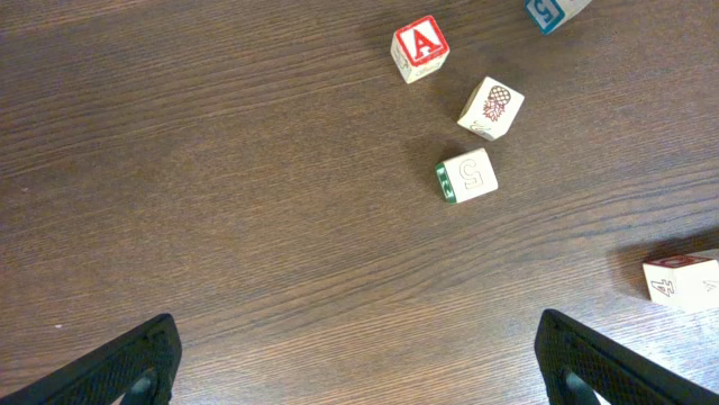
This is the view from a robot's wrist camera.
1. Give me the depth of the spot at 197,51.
I'd say 29cm.
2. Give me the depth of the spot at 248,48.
I'd say 29cm.
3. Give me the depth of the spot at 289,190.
I'd say 28cm.
